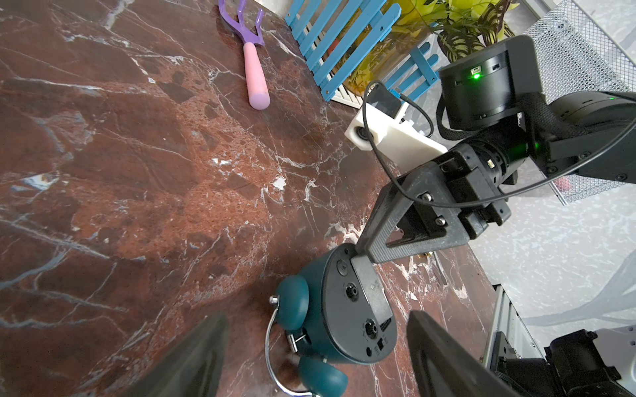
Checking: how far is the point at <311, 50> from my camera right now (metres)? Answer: Somewhere near 0.440 m.
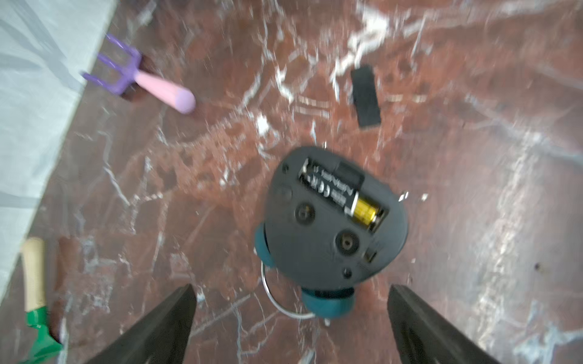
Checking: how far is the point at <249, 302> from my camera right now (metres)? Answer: Somewhere near 0.184 m.
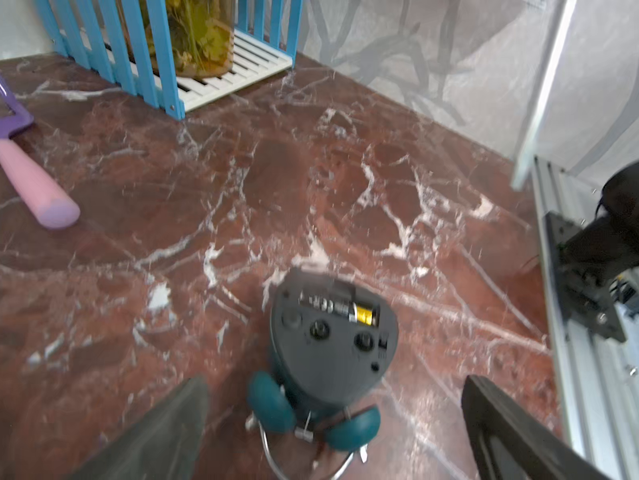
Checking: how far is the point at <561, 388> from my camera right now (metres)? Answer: Somewhere near 0.240 m.
